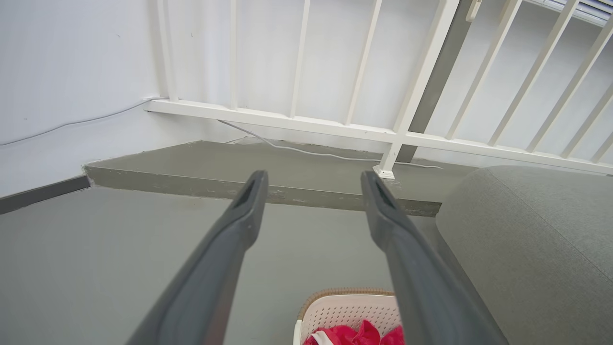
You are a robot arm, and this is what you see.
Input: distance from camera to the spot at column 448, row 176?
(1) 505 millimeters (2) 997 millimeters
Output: (2) 997 millimeters
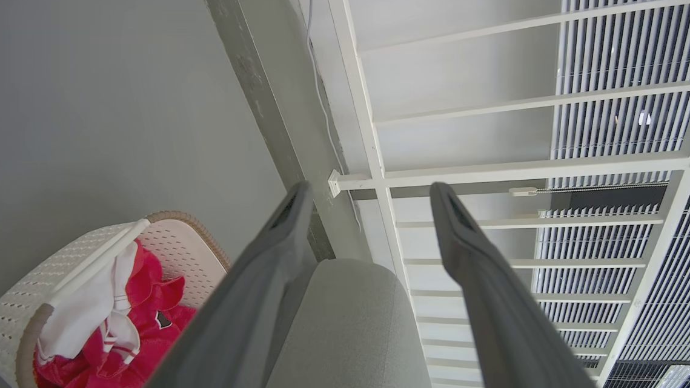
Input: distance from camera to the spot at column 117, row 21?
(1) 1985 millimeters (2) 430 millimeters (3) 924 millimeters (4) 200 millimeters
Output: (2) 430 millimeters
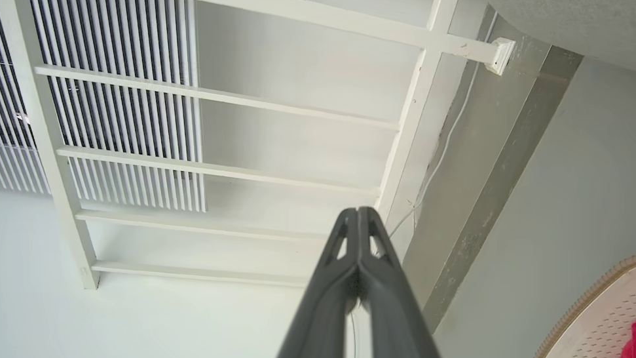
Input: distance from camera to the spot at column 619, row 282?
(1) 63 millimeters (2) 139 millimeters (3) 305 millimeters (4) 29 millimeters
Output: (3) 305 millimeters
